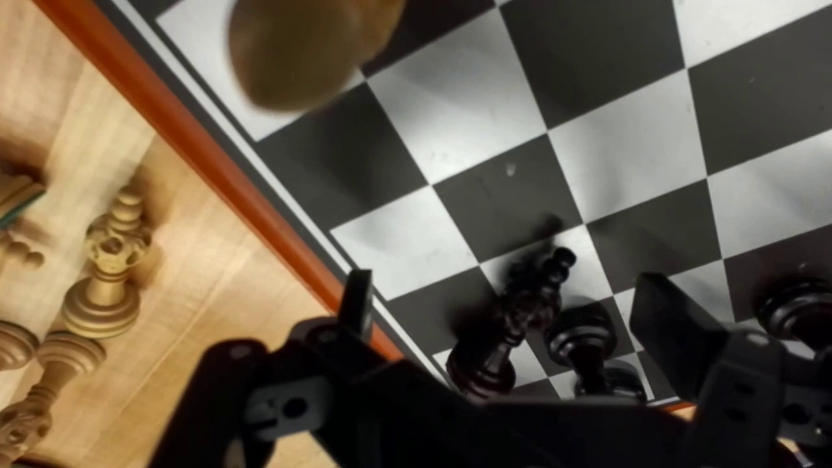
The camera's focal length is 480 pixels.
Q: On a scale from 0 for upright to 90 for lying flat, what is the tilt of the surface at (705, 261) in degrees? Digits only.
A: 88
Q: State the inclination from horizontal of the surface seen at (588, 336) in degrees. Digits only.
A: 36
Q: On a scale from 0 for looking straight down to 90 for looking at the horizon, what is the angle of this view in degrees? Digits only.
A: 38
